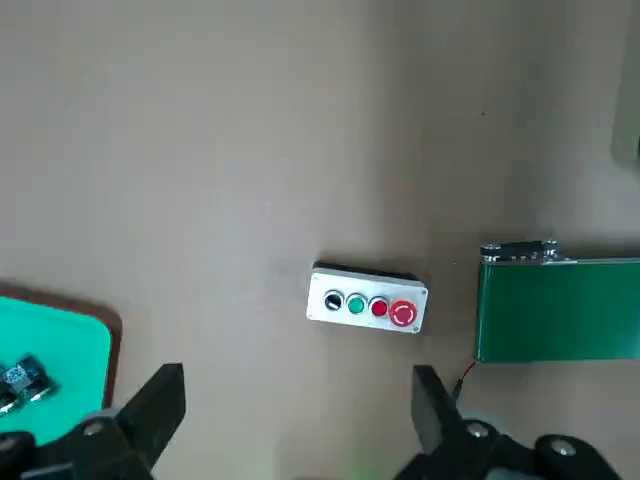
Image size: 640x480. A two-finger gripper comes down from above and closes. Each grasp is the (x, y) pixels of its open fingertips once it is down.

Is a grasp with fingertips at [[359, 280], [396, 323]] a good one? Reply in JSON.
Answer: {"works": false, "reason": "too_narrow"}

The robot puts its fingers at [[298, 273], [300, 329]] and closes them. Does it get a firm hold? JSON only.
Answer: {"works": false, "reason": "slips"}

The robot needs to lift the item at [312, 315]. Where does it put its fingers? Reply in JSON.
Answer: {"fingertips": [[374, 272], [375, 329]]}

